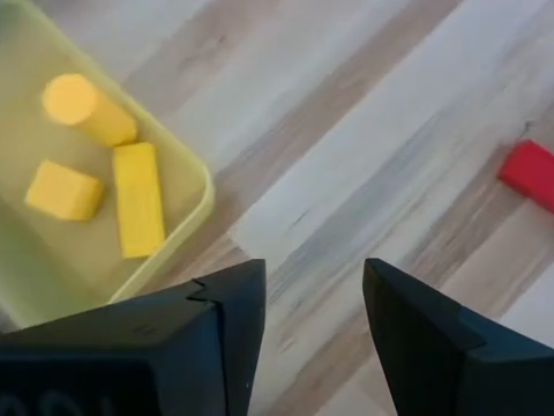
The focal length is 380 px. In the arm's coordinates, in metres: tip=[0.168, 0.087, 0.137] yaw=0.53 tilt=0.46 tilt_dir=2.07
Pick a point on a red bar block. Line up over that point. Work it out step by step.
Red bar block: at (537, 173)
Where the gripper would land: (293, 264)
Error right in the image ≈ 0.167 m
Error up in the image ≈ 0.060 m
Image right, in the arm's axes = (cos(yaw), sin(yaw)) = (cos(0.53), sin(0.53)) = (0.863, 0.506)
Image up, in the arm's axes = (-sin(yaw), cos(yaw)) = (-0.506, 0.863)
Move = error right × image right + error up × image up = 0.167 × (0.863, 0.506) + 0.060 × (-0.506, 0.863) = (0.114, 0.136) m
Goal = tip + move = (0.168, 0.087) + (0.114, 0.136) = (0.282, 0.223) m
Distance to move = √(0.114² + 0.136²) = 0.177 m
Lined up to begin with (within 0.02 m)? 0.177 ≥ 0.02, so no
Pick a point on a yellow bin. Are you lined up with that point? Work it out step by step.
Yellow bin: at (39, 266)
Where the gripper would land: (293, 264)
Error right in the image ≈ -0.167 m
Error up in the image ≈ -0.001 m
Image right, in the arm's axes = (cos(yaw), sin(yaw)) = (cos(0.53), sin(0.53)) = (0.863, 0.506)
Image up, in the arm's axes = (-sin(yaw), cos(yaw)) = (-0.506, 0.863)
Move = error right × image right + error up × image up = -0.167 × (0.863, 0.506) + (-0.001) × (-0.506, 0.863) = (-0.144, -0.085) m
Goal = tip + move = (0.168, 0.087) + (-0.144, -0.085) = (0.024, 0.002) m
Distance to move = √((-0.144)² + (-0.085)²) = 0.167 m
Lined up (within 0.02 m)? 0.167 ≥ 0.02, so no
